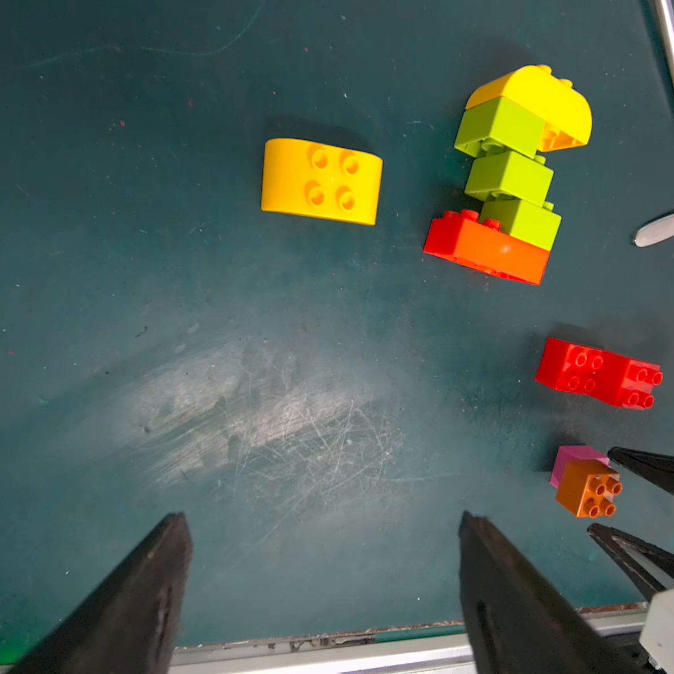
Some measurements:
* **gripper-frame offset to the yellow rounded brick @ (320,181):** Left 0.1 inches, up 2.5 inches, forward 5.2 inches
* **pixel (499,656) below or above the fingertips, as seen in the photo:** Below
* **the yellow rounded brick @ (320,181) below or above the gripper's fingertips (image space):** Above
